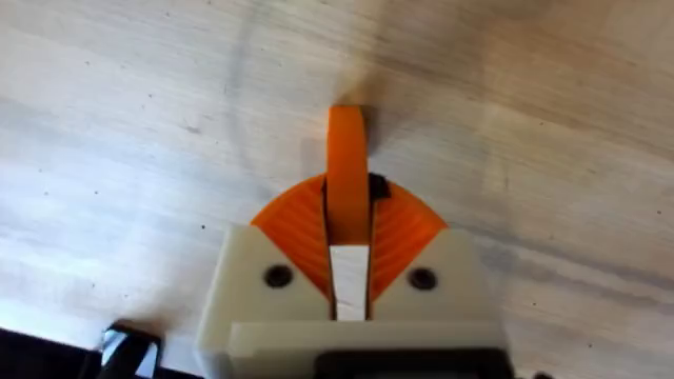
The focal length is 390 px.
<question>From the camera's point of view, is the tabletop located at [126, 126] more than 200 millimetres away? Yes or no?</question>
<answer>Yes.</answer>
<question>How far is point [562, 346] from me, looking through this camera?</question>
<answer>Estimated at 316 millimetres.</answer>
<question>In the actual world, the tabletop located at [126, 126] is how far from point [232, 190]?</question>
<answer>It's about 77 millimetres.</answer>
